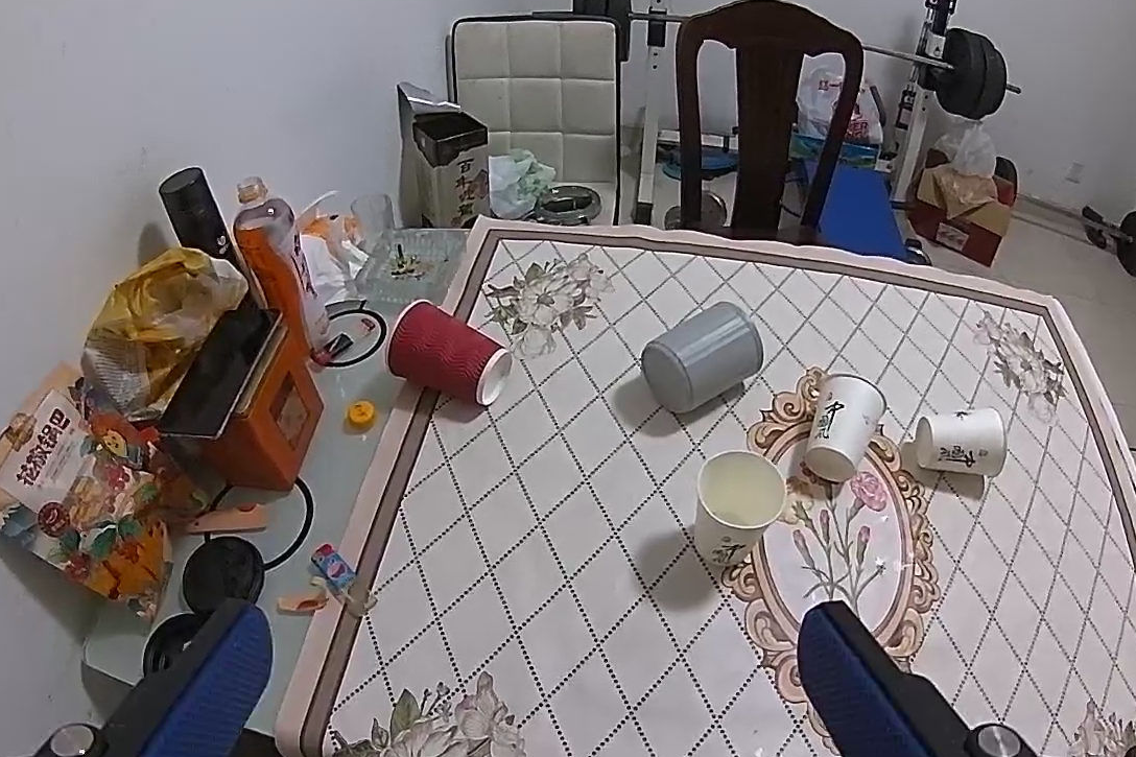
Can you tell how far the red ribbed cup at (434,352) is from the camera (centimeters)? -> 62.8 centimeters
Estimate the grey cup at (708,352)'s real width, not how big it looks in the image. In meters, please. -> 0.078 meters
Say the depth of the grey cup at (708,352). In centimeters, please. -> 59.9 centimeters
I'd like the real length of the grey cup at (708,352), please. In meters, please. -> 0.124 meters
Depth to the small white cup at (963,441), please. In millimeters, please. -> 532 millimeters
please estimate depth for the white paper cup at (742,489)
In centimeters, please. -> 49.6 centimeters
